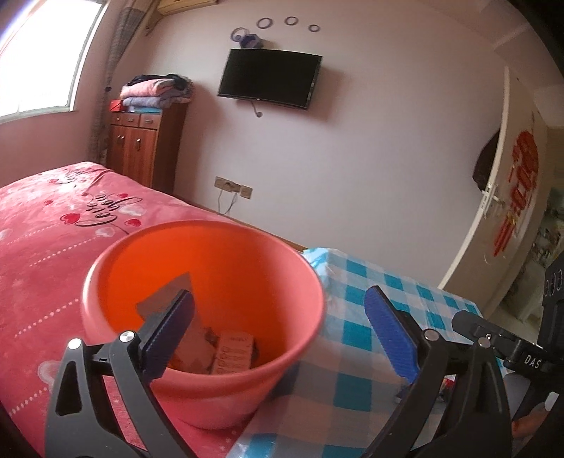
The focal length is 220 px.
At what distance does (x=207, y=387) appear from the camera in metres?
0.09

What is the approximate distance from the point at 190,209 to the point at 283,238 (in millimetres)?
1024

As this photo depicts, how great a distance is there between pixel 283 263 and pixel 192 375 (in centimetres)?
17.7

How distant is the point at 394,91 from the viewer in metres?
1.08

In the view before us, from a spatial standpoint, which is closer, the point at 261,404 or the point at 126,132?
the point at 261,404

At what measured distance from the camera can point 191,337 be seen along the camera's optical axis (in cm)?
22.6

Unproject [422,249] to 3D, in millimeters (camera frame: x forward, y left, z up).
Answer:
(1377, -1087, -147)

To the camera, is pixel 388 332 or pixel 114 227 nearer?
pixel 388 332

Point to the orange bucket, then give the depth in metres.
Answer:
[202,299], 0.274 metres

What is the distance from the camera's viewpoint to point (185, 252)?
0.25 m

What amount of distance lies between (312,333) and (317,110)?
1.49 meters

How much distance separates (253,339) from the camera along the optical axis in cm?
26.2

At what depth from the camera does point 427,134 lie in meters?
1.10

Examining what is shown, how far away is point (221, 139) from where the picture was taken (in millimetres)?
1595

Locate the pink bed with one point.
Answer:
(46, 225)

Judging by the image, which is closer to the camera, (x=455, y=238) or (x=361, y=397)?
(x=361, y=397)

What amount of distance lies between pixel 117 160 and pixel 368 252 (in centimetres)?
245.3

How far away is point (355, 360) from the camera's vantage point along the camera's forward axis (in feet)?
0.87

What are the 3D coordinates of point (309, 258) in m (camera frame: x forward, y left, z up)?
(0.585, -0.085, -0.076)
